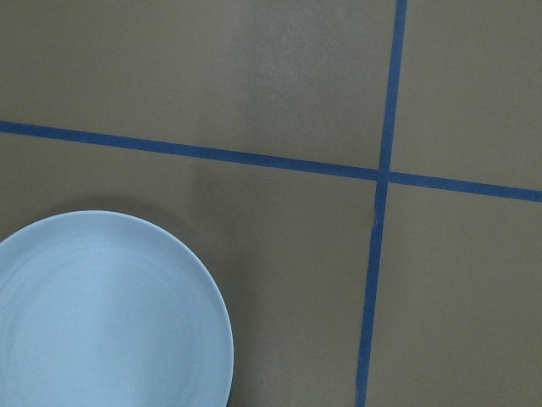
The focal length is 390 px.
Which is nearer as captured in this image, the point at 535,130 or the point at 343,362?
the point at 343,362

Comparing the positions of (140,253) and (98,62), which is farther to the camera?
(98,62)

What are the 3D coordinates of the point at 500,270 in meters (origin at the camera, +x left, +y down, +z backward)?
(-0.205, 0.061, -0.348)

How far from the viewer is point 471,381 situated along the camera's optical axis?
0.339 m

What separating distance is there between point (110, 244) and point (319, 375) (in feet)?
0.688

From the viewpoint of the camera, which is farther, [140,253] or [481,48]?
[481,48]

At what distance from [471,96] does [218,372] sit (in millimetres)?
331

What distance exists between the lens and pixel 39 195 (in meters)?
0.340

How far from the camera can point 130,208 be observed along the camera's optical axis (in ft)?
1.122

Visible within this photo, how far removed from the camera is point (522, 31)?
14.50 inches

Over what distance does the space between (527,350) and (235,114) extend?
333 mm

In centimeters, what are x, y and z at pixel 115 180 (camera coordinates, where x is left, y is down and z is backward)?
(13.7, -1.9, -34.3)

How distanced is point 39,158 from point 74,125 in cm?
4.3

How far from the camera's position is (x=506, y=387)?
0.339 metres

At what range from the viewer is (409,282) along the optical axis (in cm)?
34.4

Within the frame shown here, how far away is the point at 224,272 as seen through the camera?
1.118 ft

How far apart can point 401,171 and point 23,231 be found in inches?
12.70

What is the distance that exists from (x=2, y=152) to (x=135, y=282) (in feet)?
0.540

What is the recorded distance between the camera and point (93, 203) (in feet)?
1.119

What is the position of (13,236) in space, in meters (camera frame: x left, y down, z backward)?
(0.205, 0.027, -0.310)

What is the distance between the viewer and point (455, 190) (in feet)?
1.160
